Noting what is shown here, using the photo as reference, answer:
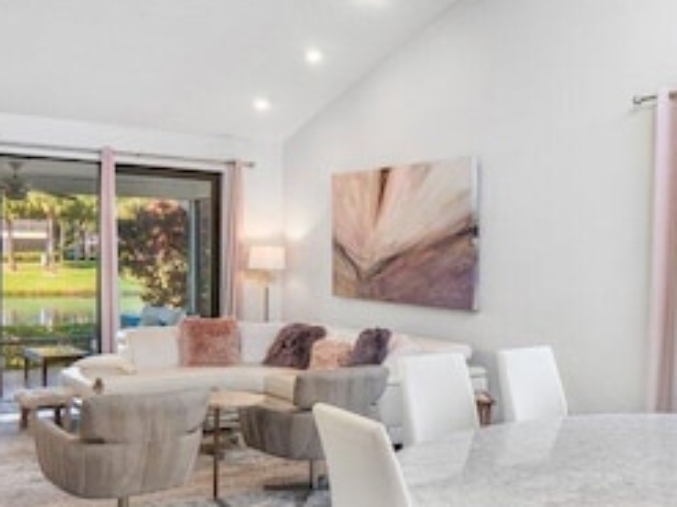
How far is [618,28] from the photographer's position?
4.79 m

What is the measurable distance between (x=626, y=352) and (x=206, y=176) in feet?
18.1

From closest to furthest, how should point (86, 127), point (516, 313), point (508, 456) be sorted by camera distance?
point (508, 456), point (516, 313), point (86, 127)

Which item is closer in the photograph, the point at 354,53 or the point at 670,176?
the point at 670,176

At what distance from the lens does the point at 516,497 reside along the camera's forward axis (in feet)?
7.55

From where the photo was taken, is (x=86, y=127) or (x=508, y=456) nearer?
(x=508, y=456)

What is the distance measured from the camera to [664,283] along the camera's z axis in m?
4.31

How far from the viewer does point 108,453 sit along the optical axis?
12.8 ft

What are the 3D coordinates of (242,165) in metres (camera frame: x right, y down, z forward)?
(-0.95, -0.92, 8.87)

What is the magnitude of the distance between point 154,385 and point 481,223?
2.75 metres

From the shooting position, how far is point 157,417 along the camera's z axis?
12.9 feet

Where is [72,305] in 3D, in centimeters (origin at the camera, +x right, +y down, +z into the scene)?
(-250, 52, 835)

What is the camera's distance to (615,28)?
4.81 meters

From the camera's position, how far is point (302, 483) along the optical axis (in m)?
5.01

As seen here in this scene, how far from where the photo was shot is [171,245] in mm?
8948

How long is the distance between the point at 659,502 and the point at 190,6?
496 centimetres

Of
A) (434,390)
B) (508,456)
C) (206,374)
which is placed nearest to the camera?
(508,456)

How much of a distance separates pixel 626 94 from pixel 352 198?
322 centimetres

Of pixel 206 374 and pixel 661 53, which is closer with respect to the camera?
pixel 661 53

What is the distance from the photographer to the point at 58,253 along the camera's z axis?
833cm

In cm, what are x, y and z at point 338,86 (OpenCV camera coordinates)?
(5, -154, 764)

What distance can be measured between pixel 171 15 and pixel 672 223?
12.7ft

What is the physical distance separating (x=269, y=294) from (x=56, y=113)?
8.90ft
